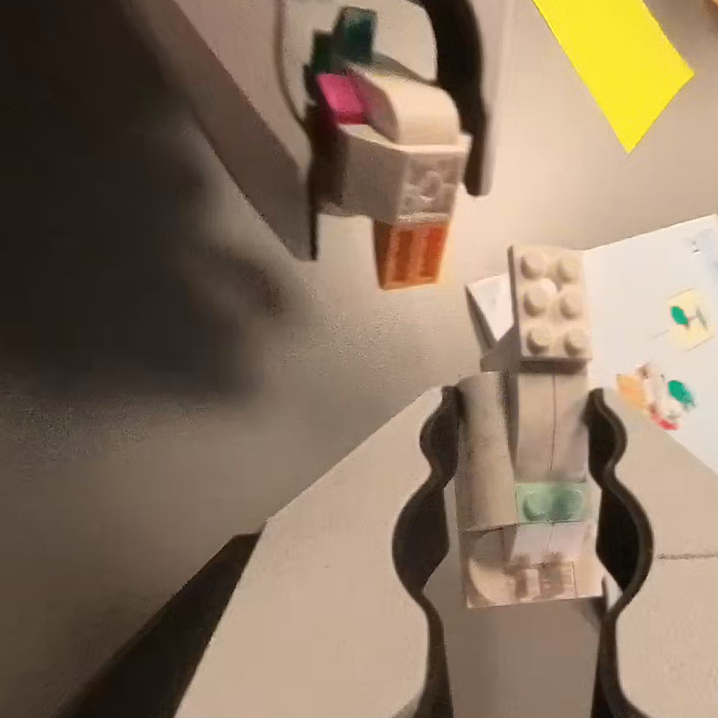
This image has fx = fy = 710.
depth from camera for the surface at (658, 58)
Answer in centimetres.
Its depth is about 32.8 cm.
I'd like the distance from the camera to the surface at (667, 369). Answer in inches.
Its depth is about 10.4 in.
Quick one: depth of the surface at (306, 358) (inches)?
7.5 in, roughly.
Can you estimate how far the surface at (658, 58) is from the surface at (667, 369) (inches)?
Just about 6.2 in.
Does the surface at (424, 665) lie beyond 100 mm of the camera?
No
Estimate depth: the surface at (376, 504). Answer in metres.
It's 0.101 m away.
